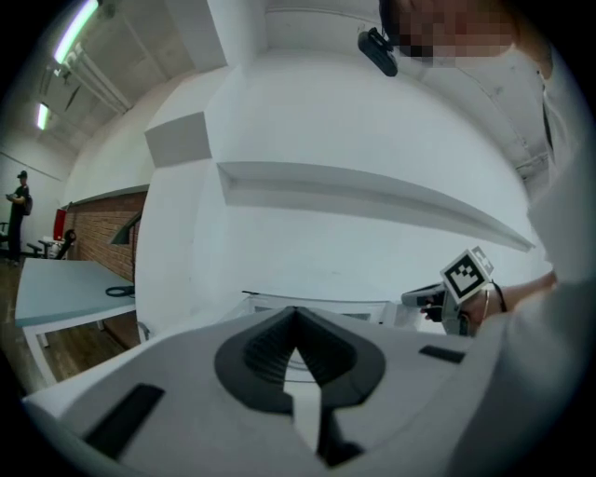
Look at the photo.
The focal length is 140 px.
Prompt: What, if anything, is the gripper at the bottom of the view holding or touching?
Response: A white object, possibly fabric

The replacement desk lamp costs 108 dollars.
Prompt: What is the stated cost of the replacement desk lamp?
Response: The replacement desk lamp costs 108 dollars.

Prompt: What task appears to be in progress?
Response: A person appears to be using hand-held grippers to handle a white object.

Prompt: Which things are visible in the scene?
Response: Grippers, two people, a table, a lamp, a brick wall, ceiling lights, a black-and-white marker

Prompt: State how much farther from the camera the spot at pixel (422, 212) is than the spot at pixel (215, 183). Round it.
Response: 10 cm

